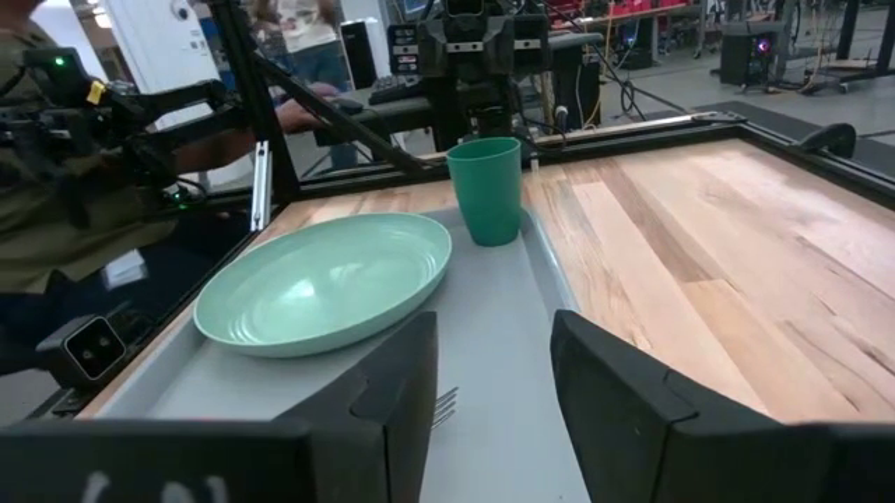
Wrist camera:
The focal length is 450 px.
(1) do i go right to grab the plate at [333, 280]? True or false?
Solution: False.
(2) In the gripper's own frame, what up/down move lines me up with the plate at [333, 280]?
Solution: Down: 0.140 m.
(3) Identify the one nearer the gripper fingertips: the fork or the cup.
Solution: The fork.
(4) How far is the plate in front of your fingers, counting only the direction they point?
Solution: Roughly 0.350 m.
